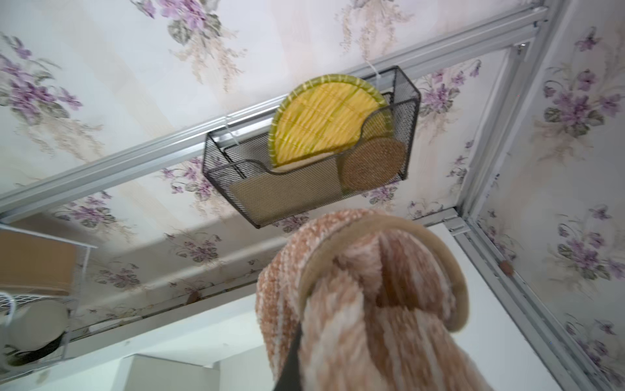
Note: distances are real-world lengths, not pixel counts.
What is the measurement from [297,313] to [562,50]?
47.7cm

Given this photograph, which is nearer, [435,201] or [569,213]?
[569,213]

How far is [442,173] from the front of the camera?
509 millimetres

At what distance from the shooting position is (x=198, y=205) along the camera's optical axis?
0.441m

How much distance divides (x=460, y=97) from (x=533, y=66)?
0.095 m

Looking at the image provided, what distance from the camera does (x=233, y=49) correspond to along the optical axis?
0.919 feet

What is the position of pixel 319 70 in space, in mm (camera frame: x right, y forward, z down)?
(8, 313, -166)

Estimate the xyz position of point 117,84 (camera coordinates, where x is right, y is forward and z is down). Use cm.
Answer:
(-25.5, 28.3, -13.2)

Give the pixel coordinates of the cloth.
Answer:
[371, 305]

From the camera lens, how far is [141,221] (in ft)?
1.436

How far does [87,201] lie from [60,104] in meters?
0.172

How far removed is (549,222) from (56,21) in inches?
29.91

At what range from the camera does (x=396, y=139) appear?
299mm

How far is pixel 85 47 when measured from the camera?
253 mm

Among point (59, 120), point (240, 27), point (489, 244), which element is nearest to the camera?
point (240, 27)

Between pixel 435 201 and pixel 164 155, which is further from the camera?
pixel 435 201

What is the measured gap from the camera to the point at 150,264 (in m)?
0.523

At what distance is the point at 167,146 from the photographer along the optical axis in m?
0.307
